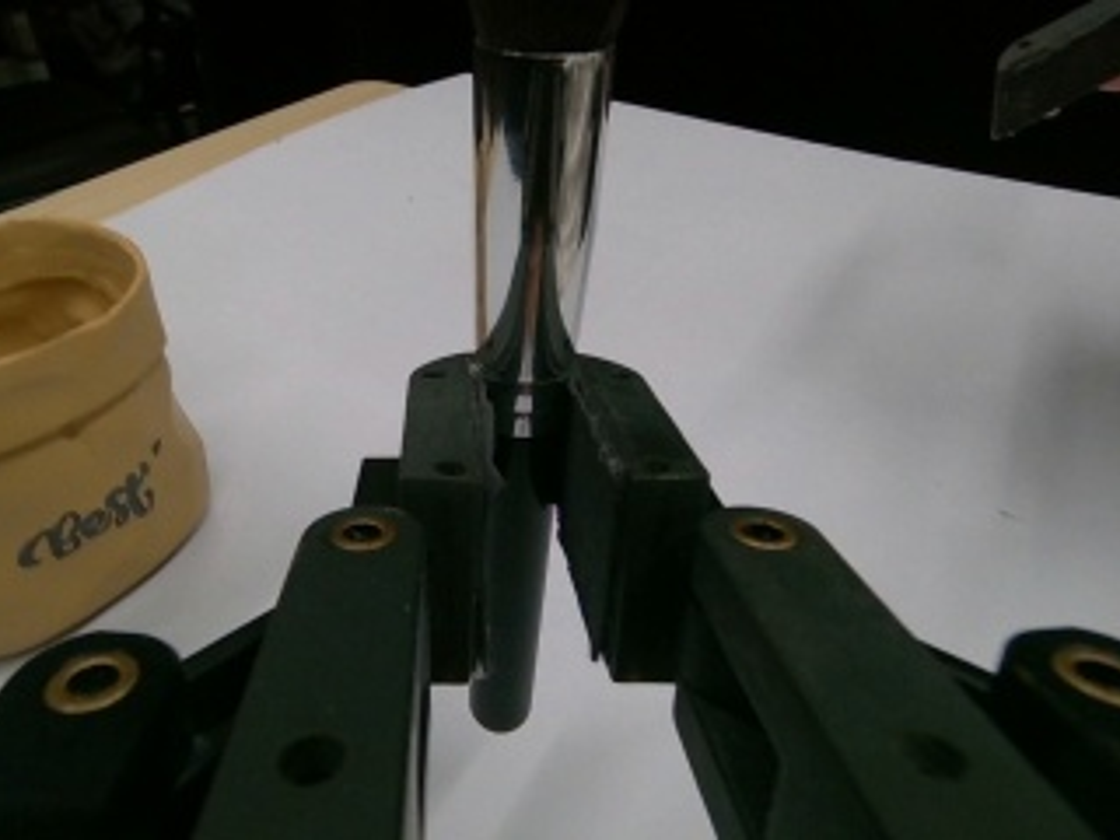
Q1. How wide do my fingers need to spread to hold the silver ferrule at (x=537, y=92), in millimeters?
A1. Close to 13 mm.

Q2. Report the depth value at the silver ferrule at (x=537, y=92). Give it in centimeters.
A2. It's 7.4 cm away.

